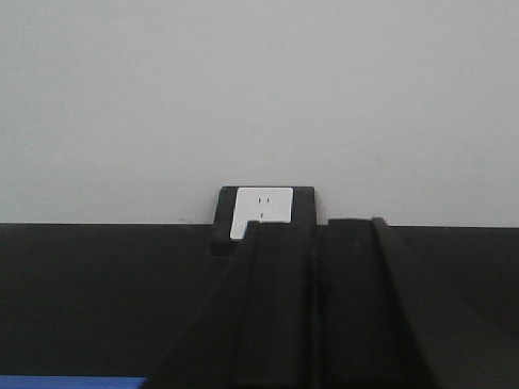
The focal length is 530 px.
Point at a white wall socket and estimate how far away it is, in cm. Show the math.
Location: (258, 204)
Edges: (233, 213), (290, 213)
Size in pixels = 290 - 233 = 57 px
Actual size ~ 8.4 cm
Distance = focal length * actual size / size in pixels = 530 * 8.4 / 57 = 78.1 cm
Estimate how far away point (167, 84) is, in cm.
79.0
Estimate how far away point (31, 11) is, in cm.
77.6
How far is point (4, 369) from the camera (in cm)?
57.2
